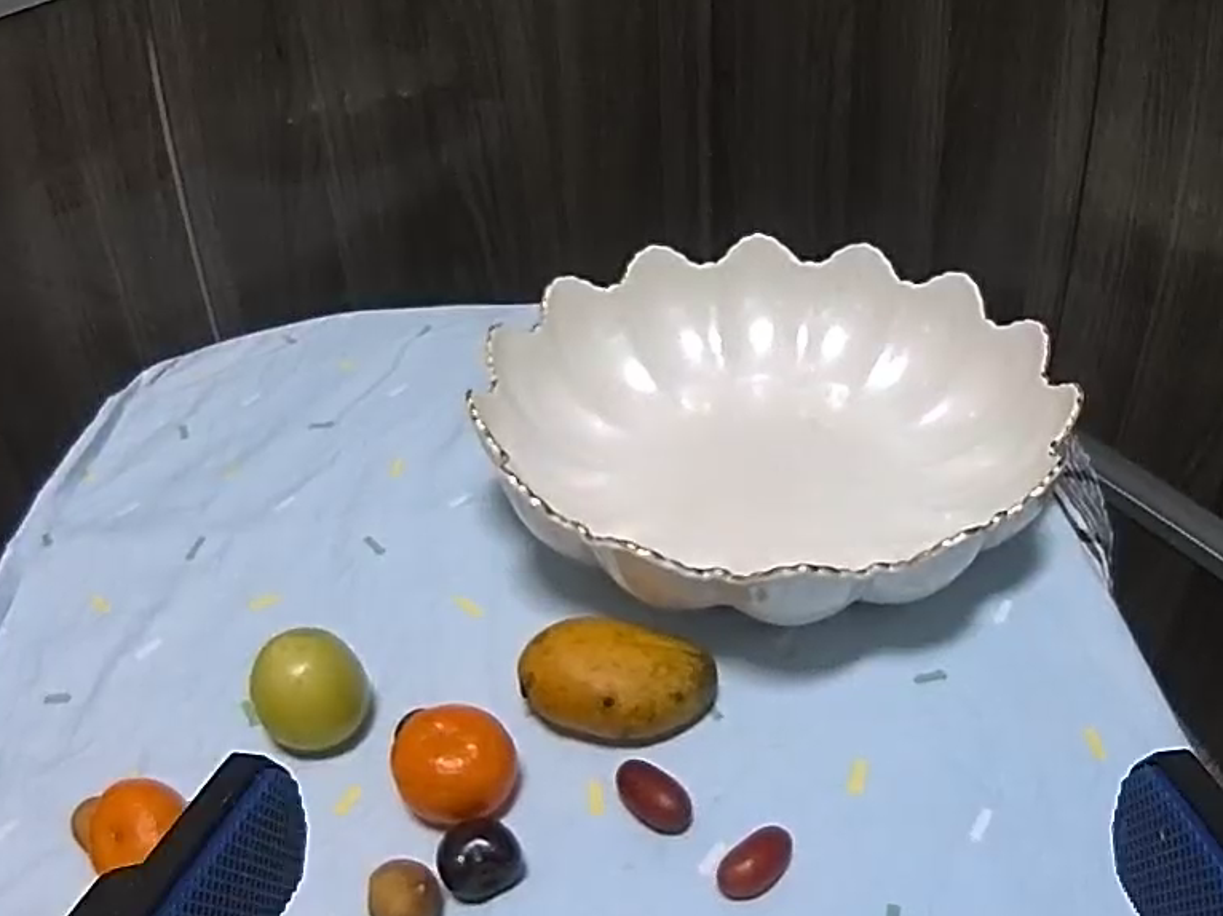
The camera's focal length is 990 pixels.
[INFO] max dimension of the mango: 7.5cm
[INFO] the white scalloped bowl distance from lens: 52.6cm
[INFO] real distance the mango at (599, 680) to the white scalloped bowl at (776, 434): 20.9cm
[INFO] distance camera to the mango: 35.8cm
[INFO] the mango width across: 4.6cm
